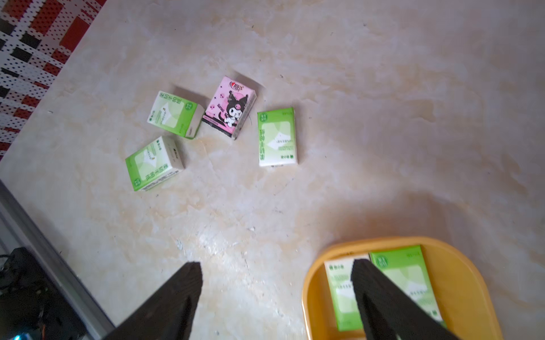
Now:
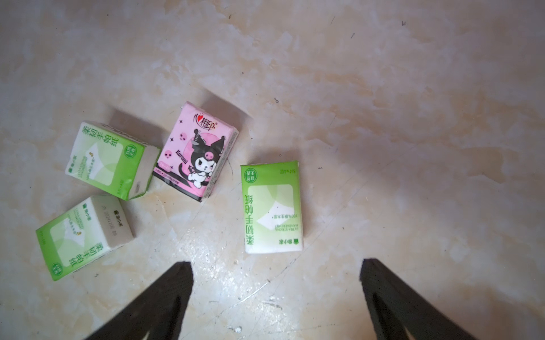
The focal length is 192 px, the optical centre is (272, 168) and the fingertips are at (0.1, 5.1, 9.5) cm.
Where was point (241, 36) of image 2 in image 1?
[259, 38]
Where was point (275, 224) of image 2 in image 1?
[278, 146]
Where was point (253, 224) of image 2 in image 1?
[264, 147]
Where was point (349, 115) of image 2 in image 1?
[329, 83]
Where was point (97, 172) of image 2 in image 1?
[167, 119]
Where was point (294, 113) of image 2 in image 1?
[293, 83]
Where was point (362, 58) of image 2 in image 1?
[338, 47]
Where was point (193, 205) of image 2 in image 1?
[224, 145]
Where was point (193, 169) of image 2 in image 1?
[227, 115]
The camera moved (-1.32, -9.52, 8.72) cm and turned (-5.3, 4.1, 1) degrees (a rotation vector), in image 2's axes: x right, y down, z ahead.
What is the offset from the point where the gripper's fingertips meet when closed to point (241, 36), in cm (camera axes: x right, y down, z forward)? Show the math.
Match in image 1: (259, 38)
Lens distortion: small, but non-square pixels can throw off triangulation
Depth by eye ≈ 20.1 cm
Right of the camera ≈ -3.4 cm
Down from the camera ≈ -12.9 cm
From the fingertips = (right, down, depth) − fingertips = (-3.4, -12.9, 20.1) − (0.1, 5.1, 9.5) = (-3.5, -18.0, 10.6) cm
Between the fingers? no
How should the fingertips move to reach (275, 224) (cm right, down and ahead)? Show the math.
Match in image 1: (278, 146)
Lens distortion: small
With the camera's turn undone = (278, 146) rotated by (5.3, -4.1, -1) degrees = (264, 128)
Shift in y = 128 − 224 = -96 px
Pixels from centre = 128 − 168 = -40 px
Depth = (focal length × move down − pixels from centre × move ahead) / shift = (192 × (-9.52) − (-40) × 8.72) / (-96) = (-1827.84 − (-348.8)) / (-96) = -1479.04 / (-96) = 15.4 cm
Right of the camera ≈ 0.2 cm
Down from the camera ≈ 4.3 cm
From the fingertips = (right, down, depth) − fingertips = (0.2, 4.3, 15.4) − (0.1, 5.1, 9.5) = (0.1, -0.8, 5.9) cm
Between the fingers? no
